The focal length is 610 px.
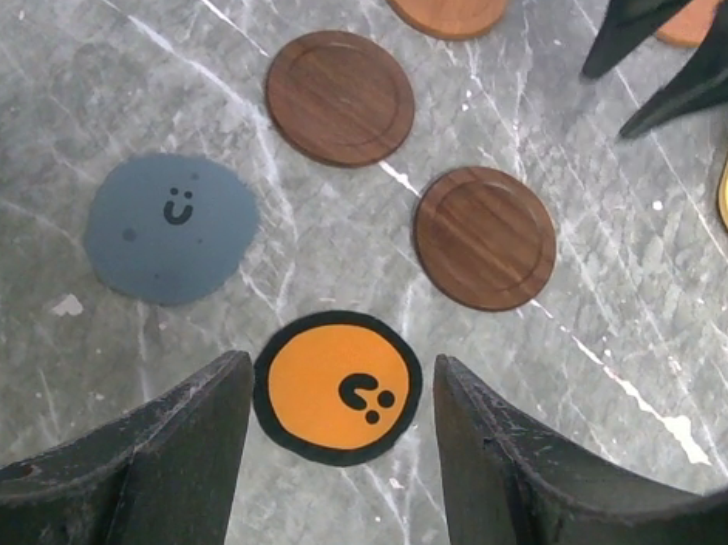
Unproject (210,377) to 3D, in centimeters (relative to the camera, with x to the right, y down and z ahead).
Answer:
(-3.4, 2.3, 13.4)

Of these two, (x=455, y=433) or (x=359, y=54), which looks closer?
(x=455, y=433)

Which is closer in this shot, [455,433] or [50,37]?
[455,433]

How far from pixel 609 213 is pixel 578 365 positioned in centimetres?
10.4

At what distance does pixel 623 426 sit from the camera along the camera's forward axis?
1.161 ft

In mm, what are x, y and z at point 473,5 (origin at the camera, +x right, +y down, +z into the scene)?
(73, -177, 407)

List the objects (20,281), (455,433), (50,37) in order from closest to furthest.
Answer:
1. (455,433)
2. (20,281)
3. (50,37)

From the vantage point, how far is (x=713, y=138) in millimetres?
431

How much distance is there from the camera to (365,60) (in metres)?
0.375

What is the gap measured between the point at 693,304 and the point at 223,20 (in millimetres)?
344

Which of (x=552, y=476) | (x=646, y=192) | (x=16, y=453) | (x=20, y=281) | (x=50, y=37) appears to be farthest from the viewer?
(x=646, y=192)

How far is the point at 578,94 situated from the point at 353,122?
16.4 cm

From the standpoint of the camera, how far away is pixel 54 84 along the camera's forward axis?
33.2 centimetres

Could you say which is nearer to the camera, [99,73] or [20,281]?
[20,281]

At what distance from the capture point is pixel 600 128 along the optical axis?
0.410m

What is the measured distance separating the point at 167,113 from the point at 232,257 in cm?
9.1

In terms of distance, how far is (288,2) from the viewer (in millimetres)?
380

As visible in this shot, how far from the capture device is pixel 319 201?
348 millimetres

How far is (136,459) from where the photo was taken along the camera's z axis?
89 mm

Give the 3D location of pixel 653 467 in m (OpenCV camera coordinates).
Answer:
(0.171, 0.115, 0.351)

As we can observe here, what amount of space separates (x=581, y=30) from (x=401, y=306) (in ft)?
0.812

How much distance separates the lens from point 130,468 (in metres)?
0.087

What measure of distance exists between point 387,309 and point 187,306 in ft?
0.354
